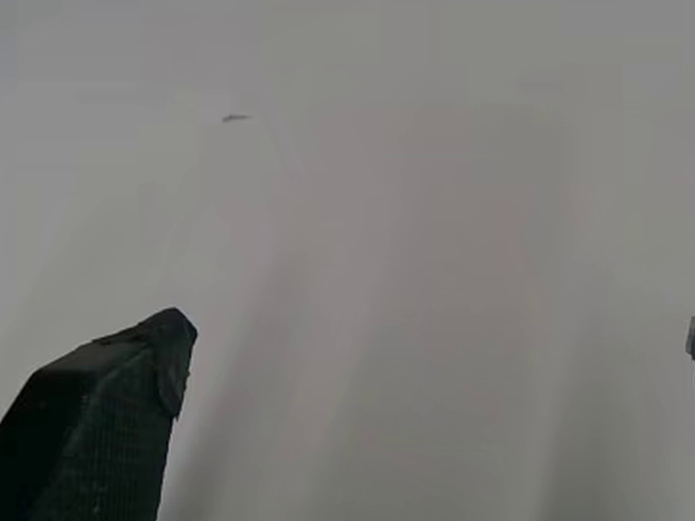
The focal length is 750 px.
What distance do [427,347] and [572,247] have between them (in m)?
0.048

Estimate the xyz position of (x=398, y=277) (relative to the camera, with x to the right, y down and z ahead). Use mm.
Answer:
(13, 4, 191)

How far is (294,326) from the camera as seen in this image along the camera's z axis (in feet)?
0.607

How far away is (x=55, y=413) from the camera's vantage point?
71mm

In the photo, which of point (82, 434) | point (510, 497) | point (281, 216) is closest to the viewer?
point (82, 434)

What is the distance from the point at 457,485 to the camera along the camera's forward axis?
0.530 ft

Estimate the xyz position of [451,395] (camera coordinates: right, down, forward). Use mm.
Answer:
(24, 31, 173)

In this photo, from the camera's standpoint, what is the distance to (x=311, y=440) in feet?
0.558

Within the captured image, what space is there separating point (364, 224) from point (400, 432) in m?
0.058

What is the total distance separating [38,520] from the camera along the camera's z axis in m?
0.061

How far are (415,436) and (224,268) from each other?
65mm

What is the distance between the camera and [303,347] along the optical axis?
0.182 metres

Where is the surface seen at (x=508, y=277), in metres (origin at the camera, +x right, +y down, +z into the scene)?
(0.041, 0.004, 0.189)

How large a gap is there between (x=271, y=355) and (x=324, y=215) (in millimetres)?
42

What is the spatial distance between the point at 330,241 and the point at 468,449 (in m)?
0.065

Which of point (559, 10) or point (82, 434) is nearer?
point (82, 434)

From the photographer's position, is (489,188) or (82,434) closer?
(82,434)

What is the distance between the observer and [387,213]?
0.202m

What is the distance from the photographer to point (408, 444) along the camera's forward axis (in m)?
0.168

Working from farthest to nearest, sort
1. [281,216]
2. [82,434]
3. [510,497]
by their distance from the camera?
[281,216] → [510,497] → [82,434]

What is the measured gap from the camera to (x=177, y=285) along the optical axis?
19.2 centimetres

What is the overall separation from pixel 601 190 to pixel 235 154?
10.3 cm

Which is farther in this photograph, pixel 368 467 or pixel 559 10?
pixel 559 10
